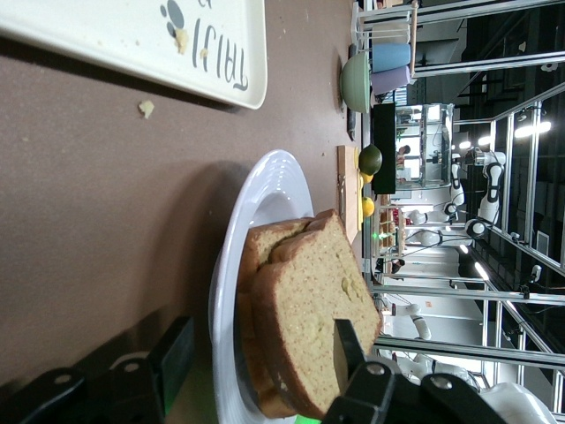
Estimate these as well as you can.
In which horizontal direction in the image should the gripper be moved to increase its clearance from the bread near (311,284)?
left
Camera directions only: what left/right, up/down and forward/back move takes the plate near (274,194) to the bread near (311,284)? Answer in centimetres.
right: 2.5; down: 6.1; back: 2.8
